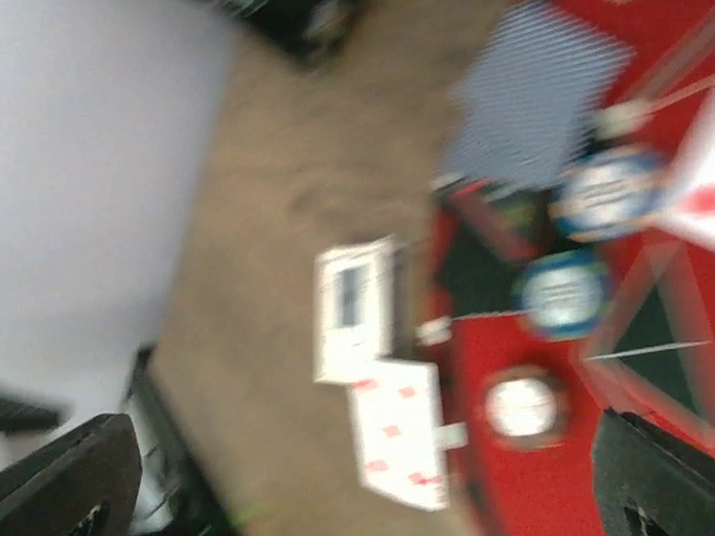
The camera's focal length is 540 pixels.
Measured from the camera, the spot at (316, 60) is 42.3 centimetres away.
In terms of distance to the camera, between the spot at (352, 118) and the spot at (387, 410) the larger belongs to the spot at (352, 118).
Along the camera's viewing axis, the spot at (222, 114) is 58.5 centimetres out.
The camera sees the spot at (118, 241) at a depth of 66.1 centimetres.
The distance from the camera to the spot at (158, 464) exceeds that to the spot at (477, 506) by 32.1 centimetres.
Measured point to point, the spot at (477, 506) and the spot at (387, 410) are 7.3 centimetres apart.
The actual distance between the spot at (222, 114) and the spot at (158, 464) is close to 39.7 centimetres.
